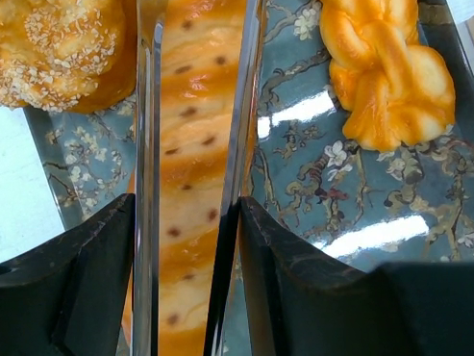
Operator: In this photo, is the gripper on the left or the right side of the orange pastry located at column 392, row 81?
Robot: Left
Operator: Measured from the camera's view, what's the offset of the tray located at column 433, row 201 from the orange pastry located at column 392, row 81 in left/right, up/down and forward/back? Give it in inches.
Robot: Right 1.6 inches / down 3.0 inches / forward 1.0 inches
